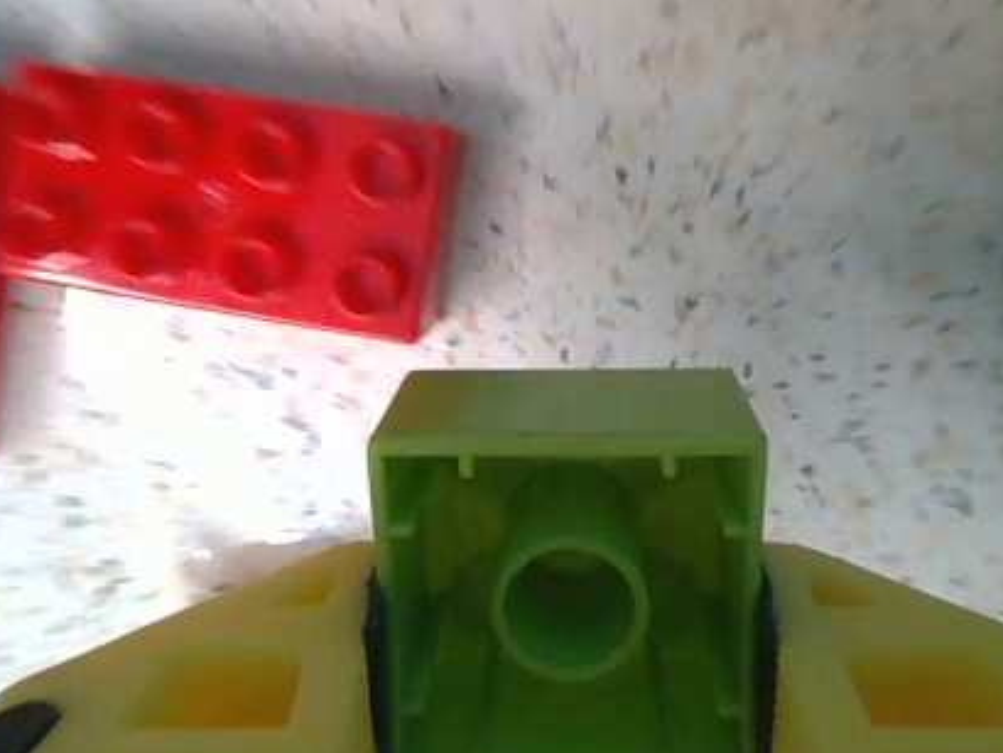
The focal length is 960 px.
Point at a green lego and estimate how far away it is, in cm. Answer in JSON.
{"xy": [570, 516], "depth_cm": 8.2}
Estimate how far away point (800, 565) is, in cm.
8.4
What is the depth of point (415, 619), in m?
0.082
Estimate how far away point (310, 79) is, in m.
0.153
